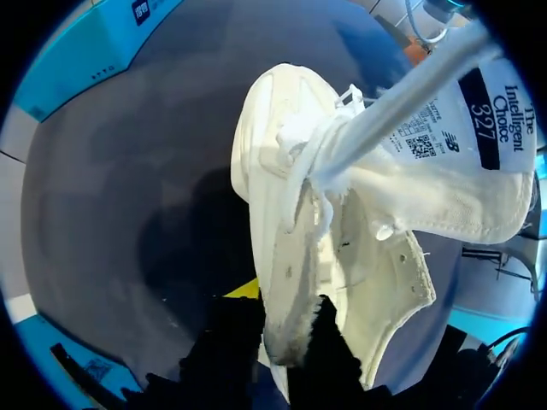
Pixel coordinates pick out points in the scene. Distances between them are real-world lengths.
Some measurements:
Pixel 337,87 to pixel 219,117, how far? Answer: About 15.6 cm.
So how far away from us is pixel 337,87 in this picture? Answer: About 18.6 cm.
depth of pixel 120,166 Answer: About 13.2 cm.
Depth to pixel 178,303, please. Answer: About 13.3 cm.
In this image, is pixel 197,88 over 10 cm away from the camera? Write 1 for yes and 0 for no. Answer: 1
